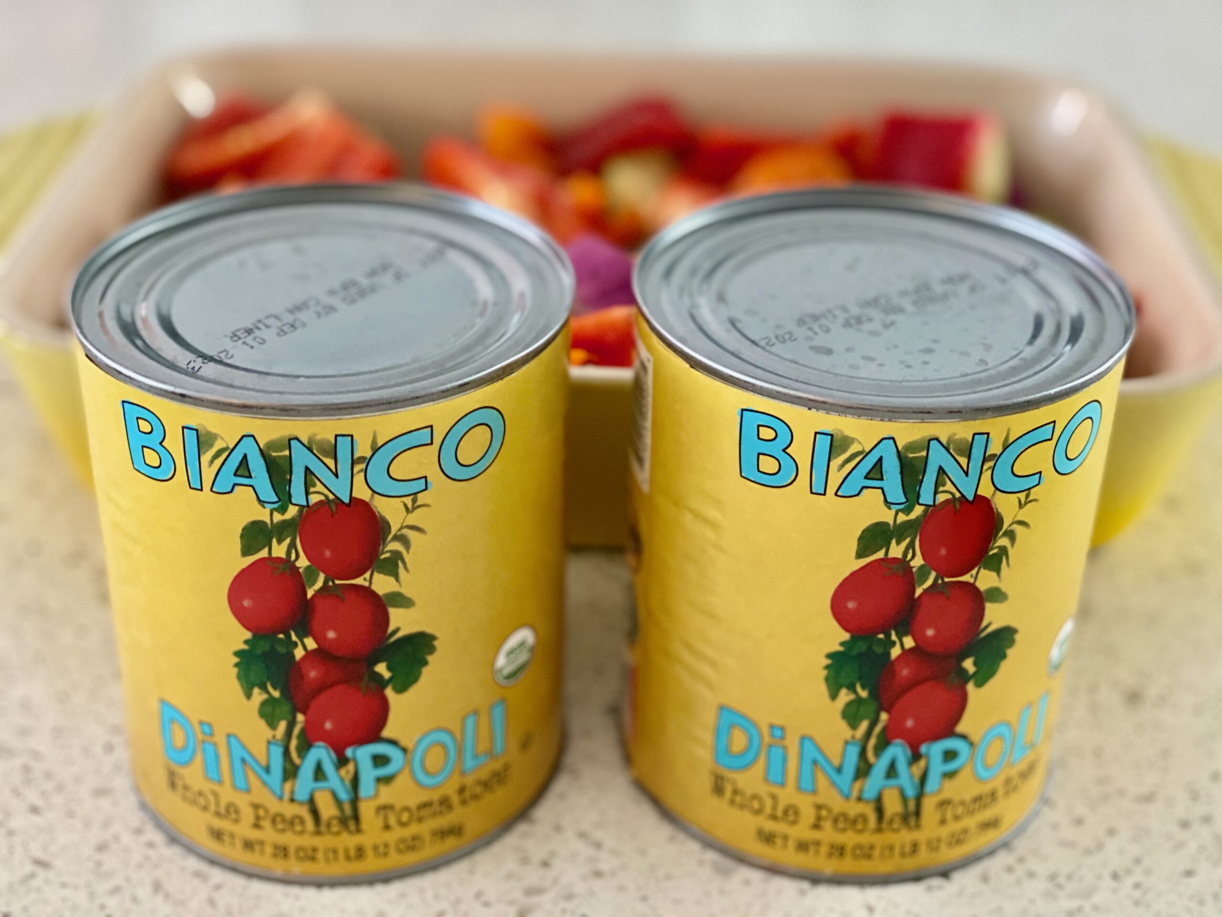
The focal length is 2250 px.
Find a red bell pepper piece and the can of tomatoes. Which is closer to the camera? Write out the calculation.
Red bell pepper piece: pixel (238, 144), depth ≈ 67.6 cm
Can of tomatoes: pixel (331, 518), depth ≈ 43.7 cm
Compare the depths: 43.7 < 67.6
Closer: can of tomatoes
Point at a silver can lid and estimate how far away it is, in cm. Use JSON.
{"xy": [321, 298], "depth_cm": 46.5}
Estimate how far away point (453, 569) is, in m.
0.452
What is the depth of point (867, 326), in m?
0.458
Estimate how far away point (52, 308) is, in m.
0.571
